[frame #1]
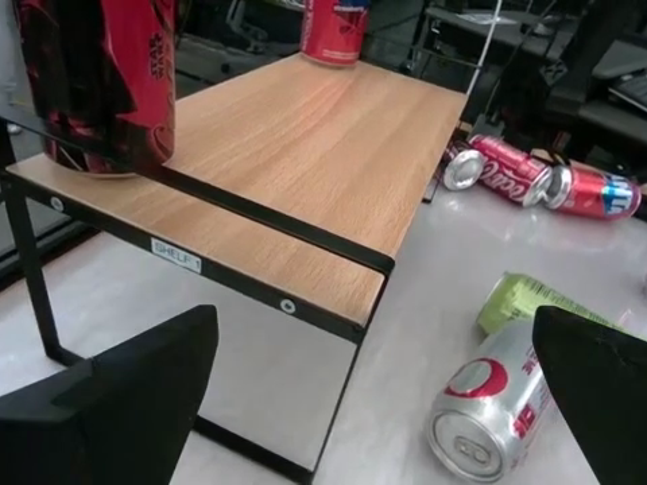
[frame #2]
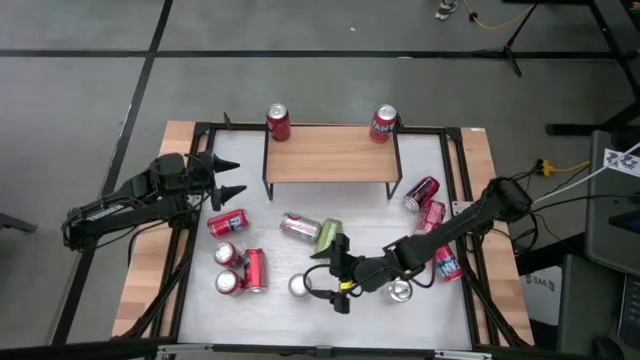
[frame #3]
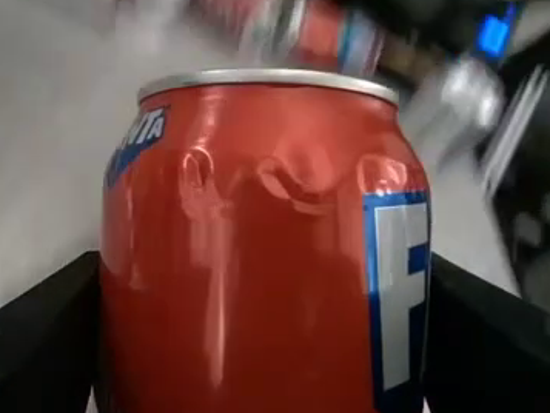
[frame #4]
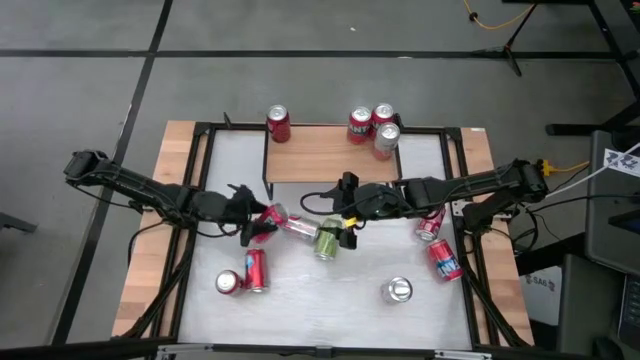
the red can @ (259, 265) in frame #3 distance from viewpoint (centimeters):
7.4
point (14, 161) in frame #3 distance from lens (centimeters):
29.4
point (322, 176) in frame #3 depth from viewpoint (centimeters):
7.7
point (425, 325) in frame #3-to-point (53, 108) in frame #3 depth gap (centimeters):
25.6
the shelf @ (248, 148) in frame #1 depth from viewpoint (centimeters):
28.8
